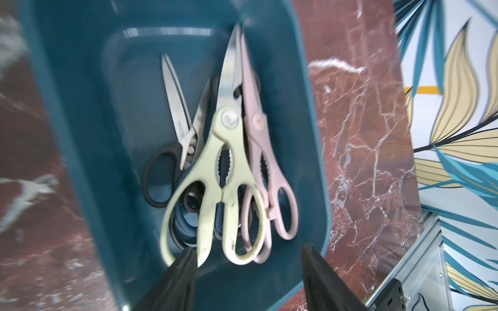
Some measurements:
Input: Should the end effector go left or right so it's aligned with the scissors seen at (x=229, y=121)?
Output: Left
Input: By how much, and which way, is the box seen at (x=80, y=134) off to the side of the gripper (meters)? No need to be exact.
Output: Left 0.09 m
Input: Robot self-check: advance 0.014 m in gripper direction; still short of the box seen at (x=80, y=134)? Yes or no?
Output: Yes
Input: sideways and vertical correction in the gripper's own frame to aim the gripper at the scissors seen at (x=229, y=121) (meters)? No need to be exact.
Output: Left 0.02 m and up 0.04 m
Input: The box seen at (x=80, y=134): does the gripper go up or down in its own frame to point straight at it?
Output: Up
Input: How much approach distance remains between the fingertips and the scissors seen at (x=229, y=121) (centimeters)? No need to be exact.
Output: ~8 cm
